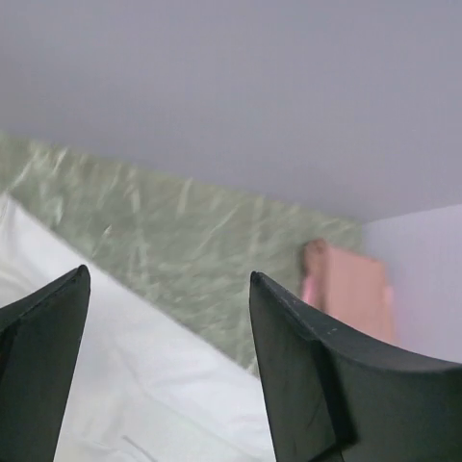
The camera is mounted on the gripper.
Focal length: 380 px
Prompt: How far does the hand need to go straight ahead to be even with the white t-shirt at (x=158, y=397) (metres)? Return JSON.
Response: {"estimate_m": 0.053}

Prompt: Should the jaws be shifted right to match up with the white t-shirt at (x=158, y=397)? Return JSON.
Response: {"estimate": false}

